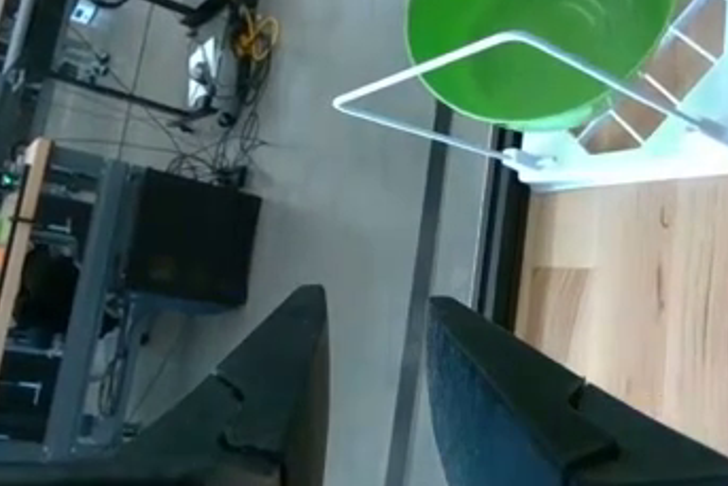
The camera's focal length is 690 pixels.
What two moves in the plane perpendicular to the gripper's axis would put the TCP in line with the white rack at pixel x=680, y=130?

Right by 16.4 cm; down by 2.4 cm.

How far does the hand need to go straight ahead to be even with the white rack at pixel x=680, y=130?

Roughly 22.5 cm.

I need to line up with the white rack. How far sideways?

Right by 16.4 cm.

